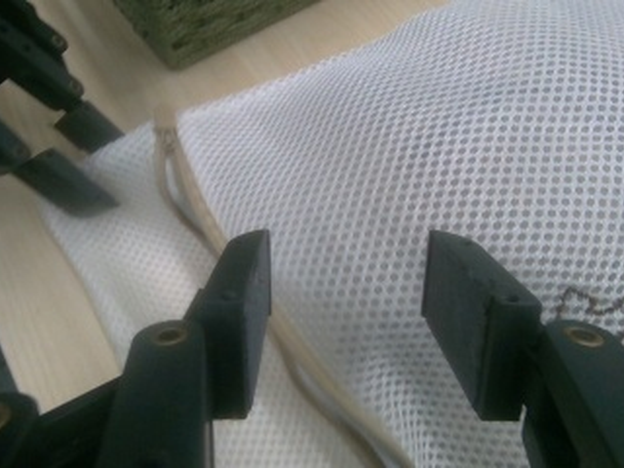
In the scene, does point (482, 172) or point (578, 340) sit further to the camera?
point (482, 172)

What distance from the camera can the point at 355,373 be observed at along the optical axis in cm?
16.7

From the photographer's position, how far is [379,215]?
167 mm

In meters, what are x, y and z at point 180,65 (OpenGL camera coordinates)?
(-0.084, 0.108, -0.270)

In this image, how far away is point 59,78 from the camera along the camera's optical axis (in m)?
0.199

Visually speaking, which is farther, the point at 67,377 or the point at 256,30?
the point at 256,30

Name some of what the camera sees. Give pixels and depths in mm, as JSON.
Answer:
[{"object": "empty green woven basket", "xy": [199, 26], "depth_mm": 256}, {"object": "zipper", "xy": [192, 207], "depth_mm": 202}]

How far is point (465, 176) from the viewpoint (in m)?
0.161

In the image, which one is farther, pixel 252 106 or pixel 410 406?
pixel 252 106

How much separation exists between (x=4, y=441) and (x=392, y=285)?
127 millimetres

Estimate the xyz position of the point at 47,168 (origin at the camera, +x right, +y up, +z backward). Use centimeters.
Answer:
(-12.1, 3.0, -19.2)

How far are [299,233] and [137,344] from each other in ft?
0.376

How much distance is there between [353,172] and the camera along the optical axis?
17.8cm

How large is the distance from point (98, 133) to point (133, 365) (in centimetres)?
19.3

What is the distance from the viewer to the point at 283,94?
8.70 inches

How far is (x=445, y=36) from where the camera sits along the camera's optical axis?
0.676ft

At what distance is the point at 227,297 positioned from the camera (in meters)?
0.077

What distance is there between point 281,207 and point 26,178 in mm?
121
